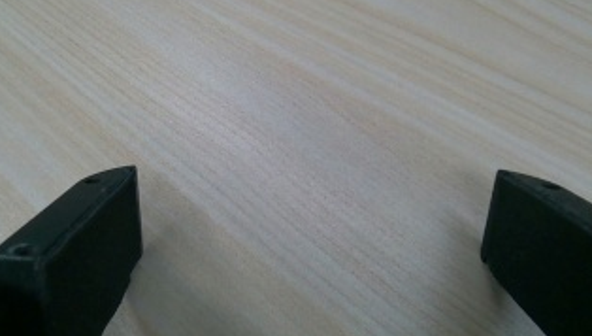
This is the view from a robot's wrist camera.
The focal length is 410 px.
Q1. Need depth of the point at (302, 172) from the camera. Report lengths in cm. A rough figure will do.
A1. It's about 11 cm away.

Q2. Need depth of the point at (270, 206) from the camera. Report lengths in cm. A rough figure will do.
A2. It's about 11 cm away.

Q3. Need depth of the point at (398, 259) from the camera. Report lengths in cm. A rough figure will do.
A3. It's about 10 cm away.

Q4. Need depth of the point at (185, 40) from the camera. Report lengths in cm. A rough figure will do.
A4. It's about 13 cm away.

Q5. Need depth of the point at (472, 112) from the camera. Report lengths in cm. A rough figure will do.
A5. It's about 12 cm away.

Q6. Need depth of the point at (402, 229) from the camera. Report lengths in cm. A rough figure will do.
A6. It's about 11 cm away.

